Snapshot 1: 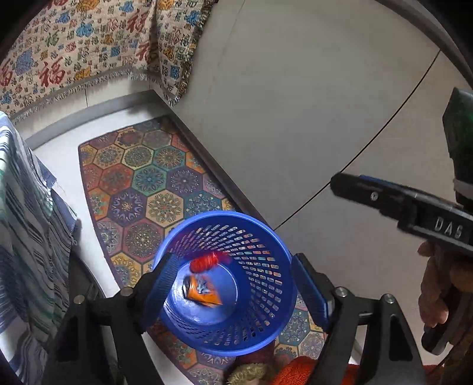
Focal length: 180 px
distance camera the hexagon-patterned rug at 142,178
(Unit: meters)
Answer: The camera depth at the hexagon-patterned rug at 142,178 is 0.588 m.
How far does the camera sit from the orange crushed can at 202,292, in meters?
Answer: Seen from the camera, the orange crushed can at 202,292 lies at a depth of 0.429 m.
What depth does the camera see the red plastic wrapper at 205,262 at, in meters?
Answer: The red plastic wrapper at 205,262 lies at roughly 0.460 m from the camera.
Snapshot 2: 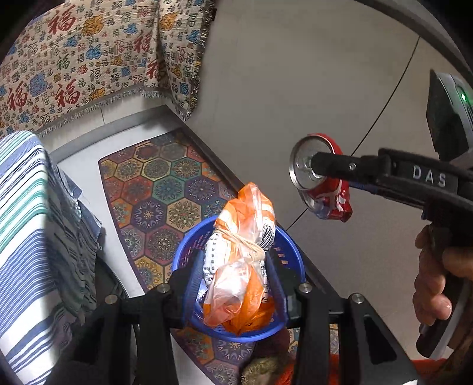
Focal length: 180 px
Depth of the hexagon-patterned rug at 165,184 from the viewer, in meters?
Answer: The camera is separated from the hexagon-patterned rug at 165,184 by 0.685 m.
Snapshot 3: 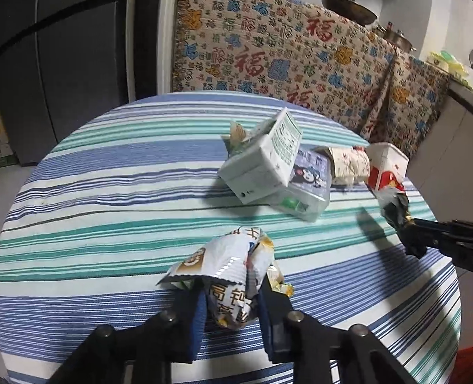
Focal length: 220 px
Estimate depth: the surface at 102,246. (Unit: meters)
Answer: Looking through the camera, the surface at 102,246 is about 0.153 m away.
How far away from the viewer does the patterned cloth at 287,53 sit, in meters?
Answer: The range from the camera to the patterned cloth at 287,53 is 0.726 m.
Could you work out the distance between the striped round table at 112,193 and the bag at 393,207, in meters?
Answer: The Euclidean distance from the striped round table at 112,193 to the bag at 393,207 measures 0.299 m.
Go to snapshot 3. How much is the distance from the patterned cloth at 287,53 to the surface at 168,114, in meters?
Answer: Between the patterned cloth at 287,53 and the surface at 168,114, the distance is 0.664 m.
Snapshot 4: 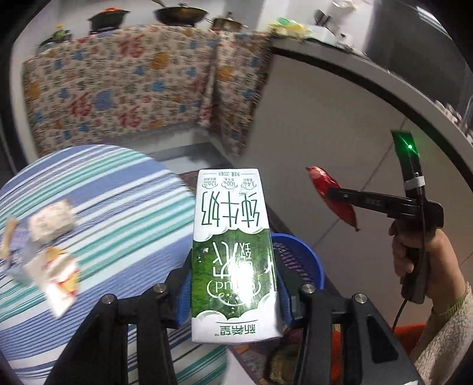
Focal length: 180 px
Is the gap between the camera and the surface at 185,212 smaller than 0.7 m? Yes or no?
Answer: Yes
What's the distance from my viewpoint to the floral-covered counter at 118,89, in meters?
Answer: Along the camera's viewing axis, the floral-covered counter at 118,89 is 0.565 m out.
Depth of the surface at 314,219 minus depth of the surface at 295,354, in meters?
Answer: Relative to the camera, the surface at 314,219 is deeper than the surface at 295,354 by 0.227 m.
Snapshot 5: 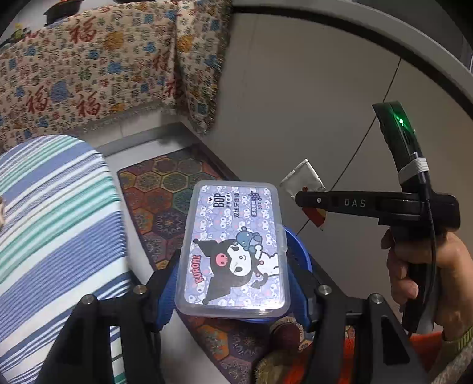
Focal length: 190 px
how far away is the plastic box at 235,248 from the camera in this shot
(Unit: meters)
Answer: The plastic box at 235,248 is at a depth of 0.100 m.
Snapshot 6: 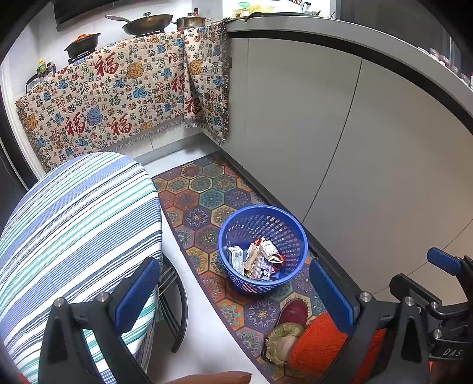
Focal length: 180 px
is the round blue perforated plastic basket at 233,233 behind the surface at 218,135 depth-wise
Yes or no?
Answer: No
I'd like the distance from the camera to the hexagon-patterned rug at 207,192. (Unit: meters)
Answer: Seen from the camera, the hexagon-patterned rug at 207,192 lies at a depth of 0.947 m.
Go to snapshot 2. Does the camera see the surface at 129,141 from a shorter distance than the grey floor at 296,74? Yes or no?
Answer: No
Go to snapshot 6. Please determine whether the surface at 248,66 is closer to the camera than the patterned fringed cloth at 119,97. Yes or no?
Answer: Yes
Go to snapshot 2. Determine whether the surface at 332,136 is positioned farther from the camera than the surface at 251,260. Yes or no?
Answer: Yes
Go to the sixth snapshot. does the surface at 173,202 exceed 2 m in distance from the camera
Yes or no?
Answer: No
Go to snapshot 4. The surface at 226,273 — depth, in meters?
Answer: The camera sees the surface at 226,273 at a depth of 0.089 m.
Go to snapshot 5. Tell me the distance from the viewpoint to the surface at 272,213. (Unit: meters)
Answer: The distance from the camera to the surface at 272,213 is 0.117 m.
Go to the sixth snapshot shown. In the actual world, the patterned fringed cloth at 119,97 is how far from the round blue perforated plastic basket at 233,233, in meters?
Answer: The straight-line distance between the patterned fringed cloth at 119,97 and the round blue perforated plastic basket at 233,233 is 0.876 m.
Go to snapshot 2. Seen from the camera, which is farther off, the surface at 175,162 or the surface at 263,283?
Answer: When the surface at 175,162 and the surface at 263,283 are compared by camera distance, the farther is the surface at 175,162.
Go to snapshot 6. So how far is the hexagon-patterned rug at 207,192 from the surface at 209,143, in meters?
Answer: The hexagon-patterned rug at 207,192 and the surface at 209,143 are 0.475 m apart.
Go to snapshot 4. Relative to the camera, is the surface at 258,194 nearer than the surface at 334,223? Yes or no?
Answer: Yes
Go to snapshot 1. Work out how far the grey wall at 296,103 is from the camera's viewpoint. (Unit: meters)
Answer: Judging by eye, the grey wall at 296,103 is 0.324 m from the camera.
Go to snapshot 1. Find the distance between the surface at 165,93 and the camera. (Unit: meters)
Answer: Measured from the camera, the surface at 165,93 is 0.585 m away.
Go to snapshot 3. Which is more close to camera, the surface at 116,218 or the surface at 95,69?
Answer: Out of the surface at 116,218 and the surface at 95,69, closest to the camera is the surface at 116,218.
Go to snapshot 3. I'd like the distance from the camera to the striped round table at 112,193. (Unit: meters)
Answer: The range from the camera to the striped round table at 112,193 is 0.198 m.
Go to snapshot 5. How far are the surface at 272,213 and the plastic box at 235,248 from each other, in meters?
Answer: The vector from the surface at 272,213 to the plastic box at 235,248 has a length of 0.034 m.
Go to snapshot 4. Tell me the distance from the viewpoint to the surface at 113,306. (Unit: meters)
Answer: Judging by eye, the surface at 113,306 is 0.058 m from the camera.
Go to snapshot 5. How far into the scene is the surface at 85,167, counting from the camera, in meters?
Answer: Seen from the camera, the surface at 85,167 lies at a depth of 0.217 m.
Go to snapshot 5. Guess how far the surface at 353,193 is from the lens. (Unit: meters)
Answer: The estimated depth of the surface at 353,193 from the camera is 0.112 m.
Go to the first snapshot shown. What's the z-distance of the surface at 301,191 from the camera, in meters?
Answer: Looking through the camera, the surface at 301,191 is about 0.417 m away.
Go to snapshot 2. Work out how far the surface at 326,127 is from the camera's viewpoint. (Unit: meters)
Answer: The distance from the camera to the surface at 326,127 comes out to 0.317 m.
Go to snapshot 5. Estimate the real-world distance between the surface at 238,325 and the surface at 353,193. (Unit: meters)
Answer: The straight-line distance between the surface at 238,325 and the surface at 353,193 is 0.586 m.
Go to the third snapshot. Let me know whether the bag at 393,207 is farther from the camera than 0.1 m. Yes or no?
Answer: Yes
